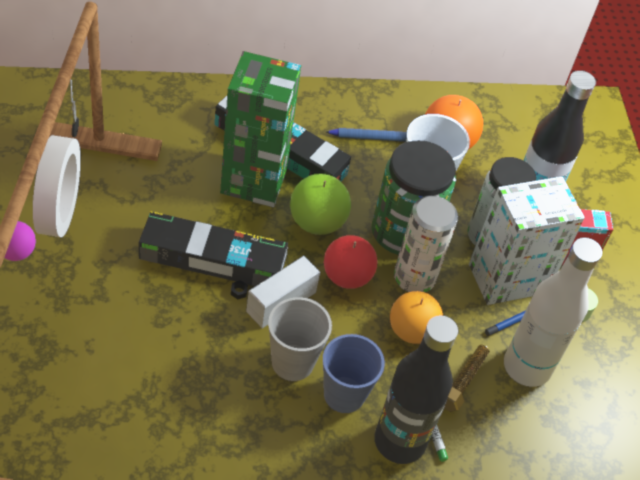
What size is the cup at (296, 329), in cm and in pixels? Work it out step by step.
Real span ≈ 9.3 cm
Edge pixels: (276, 371), (312, 300)
Span in pixels = √((312 - 276)² + (371 - 300)²) = 80 px
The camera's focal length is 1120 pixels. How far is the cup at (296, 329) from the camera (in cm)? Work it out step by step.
Distance from the camera = focal length · real span / span in pixels = 1120 · 9.3 / 80 = 130.2 cm
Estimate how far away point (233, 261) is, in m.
1.332
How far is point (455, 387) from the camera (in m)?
1.282
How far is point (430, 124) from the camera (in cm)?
144.1
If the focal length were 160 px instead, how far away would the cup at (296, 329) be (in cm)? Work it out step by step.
Distance from the camera = focal length · real span / span in pixels = 160 · 9.3 / 80 = 18.6 cm
